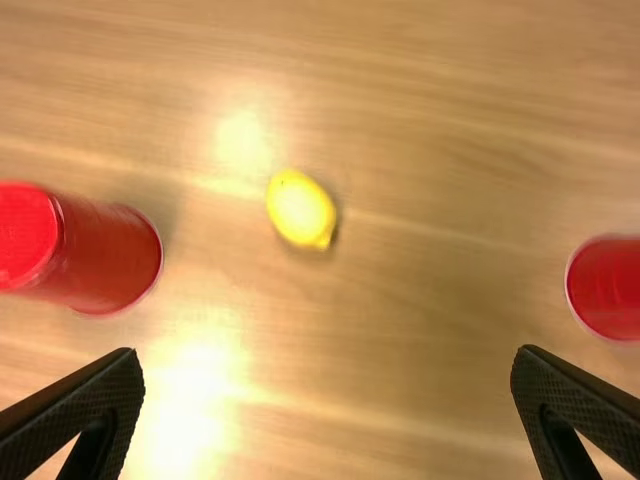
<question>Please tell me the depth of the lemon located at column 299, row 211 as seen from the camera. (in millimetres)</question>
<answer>296 millimeters</answer>
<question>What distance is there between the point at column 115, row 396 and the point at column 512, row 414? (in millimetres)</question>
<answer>334 millimeters</answer>
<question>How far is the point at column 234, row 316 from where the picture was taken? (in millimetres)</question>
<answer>322 millimeters</answer>
